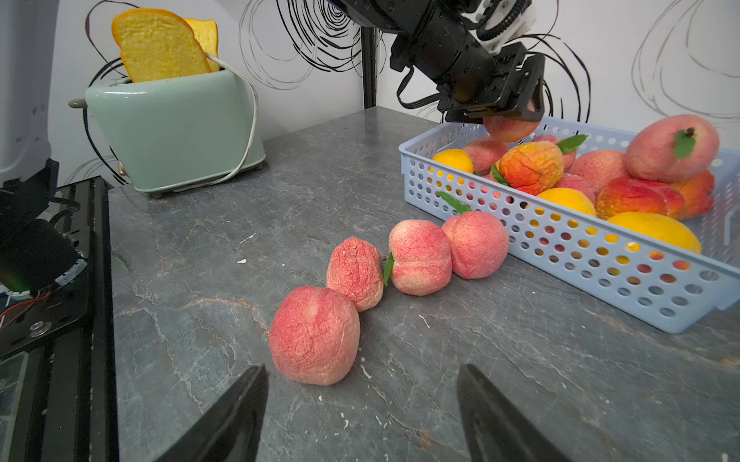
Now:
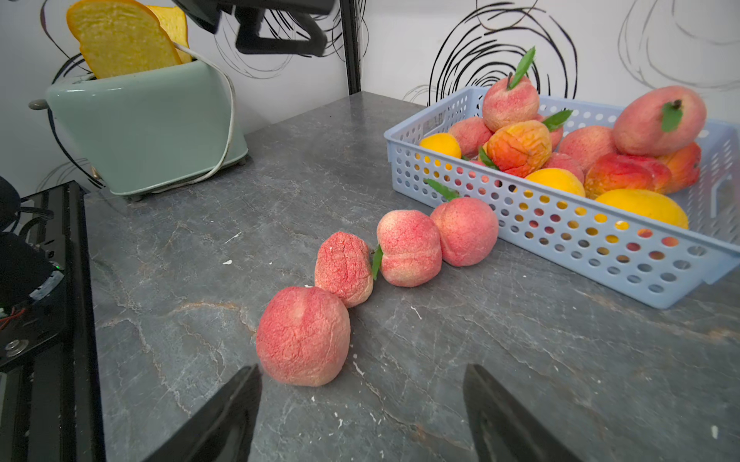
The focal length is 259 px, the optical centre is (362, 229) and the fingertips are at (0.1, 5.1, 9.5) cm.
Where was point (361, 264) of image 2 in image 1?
[372, 270]
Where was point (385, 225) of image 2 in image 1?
[397, 233]
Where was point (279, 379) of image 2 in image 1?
[289, 375]
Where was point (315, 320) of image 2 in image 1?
[328, 319]
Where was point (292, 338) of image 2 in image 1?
[305, 335]
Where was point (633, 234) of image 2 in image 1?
[644, 255]
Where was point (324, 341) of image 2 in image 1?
[336, 340]
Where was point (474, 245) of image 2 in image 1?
[484, 258]
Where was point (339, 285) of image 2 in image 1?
[350, 289]
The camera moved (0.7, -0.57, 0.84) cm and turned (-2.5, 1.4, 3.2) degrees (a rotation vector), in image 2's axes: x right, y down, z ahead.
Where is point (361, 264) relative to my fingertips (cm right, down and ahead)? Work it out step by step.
In image 1: (372, 270)
Lens distortion: small
Without the rotation = (372, 270) rotated by (2.5, -1.4, -3.2) degrees = (368, 258)
Shift in x = 368 - 361 = 7 px, too small to triangulate
Depth ≈ 24.5 cm
Right of the camera ≈ -0.1 cm
Down from the camera ≈ 3.1 cm
From the fingertips = (right, down, depth) - fingertips = (-0.1, 3.1, 24.5) - (0.1, 5.1, 9.5) = (-0.2, -2.0, 15.0) cm
Is that point where the fingertips would close? no
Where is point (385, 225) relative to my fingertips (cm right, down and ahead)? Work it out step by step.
In image 1: (397, 233)
Lens distortion: small
Without the rotation = (397, 233) rotated by (2.5, -1.4, -3.2) degrees = (390, 220)
Shift in x = 390 - 385 = 5 px, too small to triangulate
Depth ≈ 24.9 cm
Right of the camera = (x - centre x) × depth / focal length = (385 - 362) × 24.9 / 259 = 2.2 cm
Down from the camera = (y - centre y) × depth / focal length = (225 - 229) × 24.9 / 259 = -0.4 cm
From the fingertips = (right, down, depth) - fingertips = (2.2, -0.4, 24.9) - (0.1, 5.1, 9.5) = (2.1, -5.5, 15.4) cm
Is that point where the fingertips would close? no
